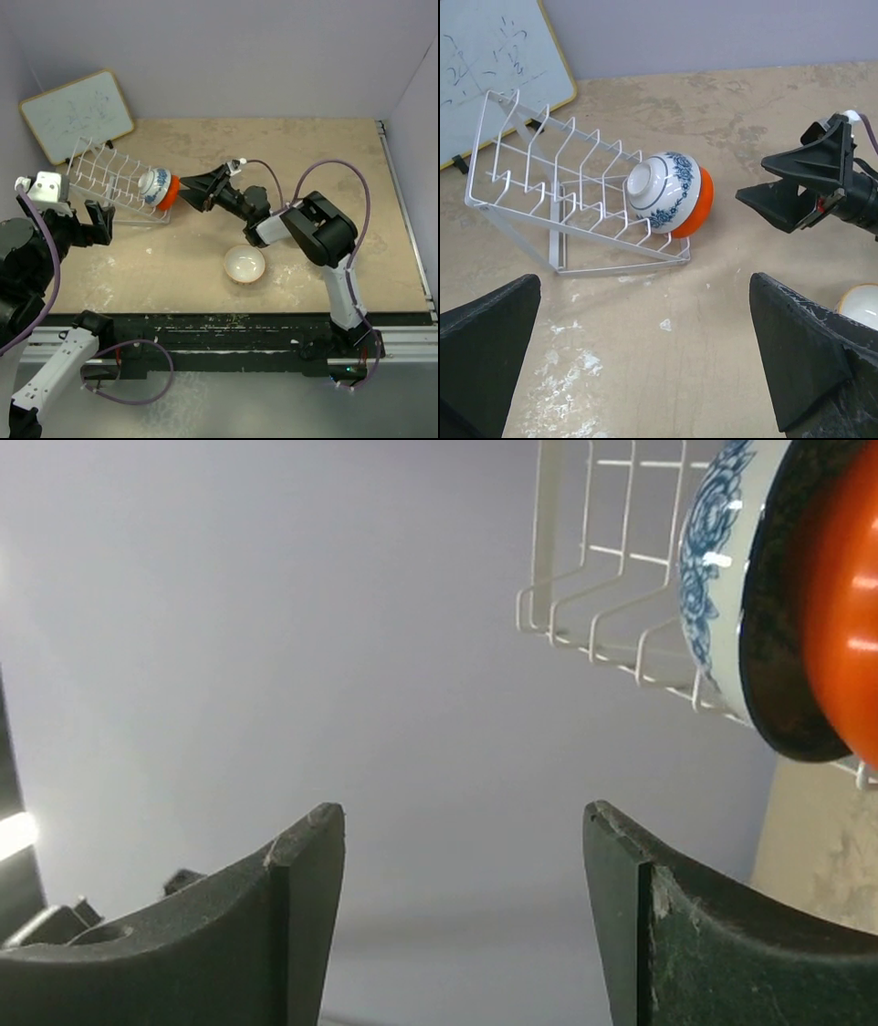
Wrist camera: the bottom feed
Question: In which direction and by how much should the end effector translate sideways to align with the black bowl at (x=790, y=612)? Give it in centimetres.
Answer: Approximately 8.0 centimetres to the right.

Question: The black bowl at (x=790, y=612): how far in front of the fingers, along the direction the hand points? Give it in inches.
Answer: About 1.6 inches along the axis.

